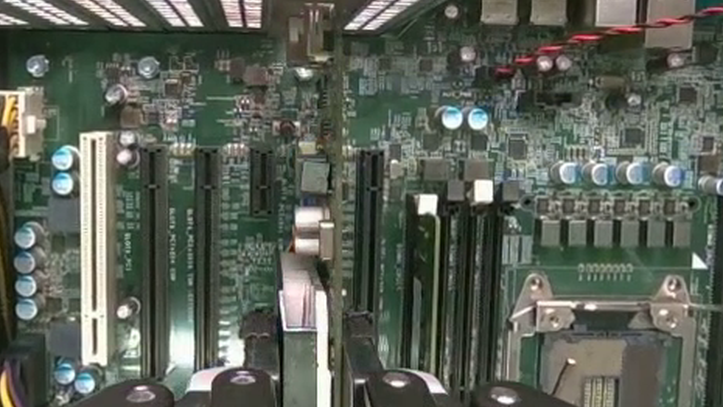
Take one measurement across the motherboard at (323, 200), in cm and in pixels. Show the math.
True size ≈ 27.5 cm
Endpoints: (15, 178), (717, 229)
Apparent size = √((717 - 15)² + (229 - 178)²) = 704 px
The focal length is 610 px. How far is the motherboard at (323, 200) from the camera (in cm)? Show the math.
Depth = focal length × true size / apparent size = 610 × 27.5 / 704 = 23.8 cm
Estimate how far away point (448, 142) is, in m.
0.235
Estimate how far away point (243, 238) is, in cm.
23.5
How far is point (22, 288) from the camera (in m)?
0.227
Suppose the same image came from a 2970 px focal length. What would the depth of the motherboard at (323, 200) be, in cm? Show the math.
Depth = focal length × true size / apparent size = 2970 × 27.5 / 704 = 116.0 cm
